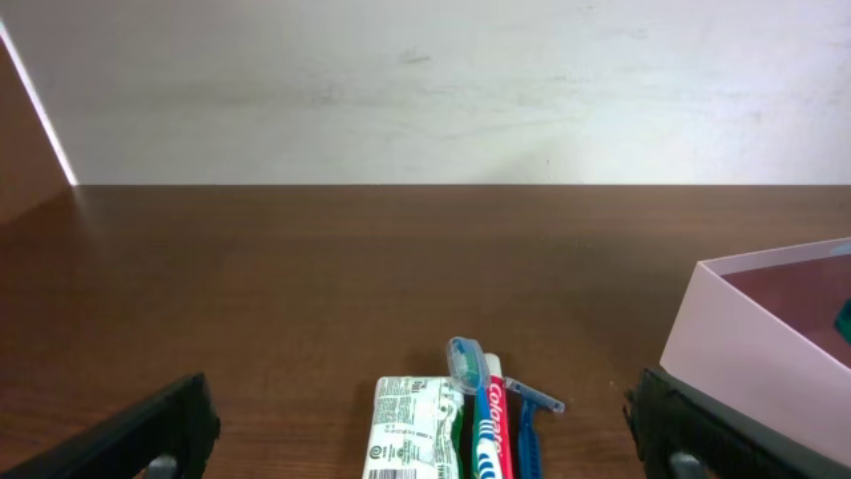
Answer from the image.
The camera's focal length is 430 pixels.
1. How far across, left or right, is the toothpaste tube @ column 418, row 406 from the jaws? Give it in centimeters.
0.5 centimetres to the left
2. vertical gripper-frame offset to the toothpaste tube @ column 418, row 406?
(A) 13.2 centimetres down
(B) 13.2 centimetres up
A
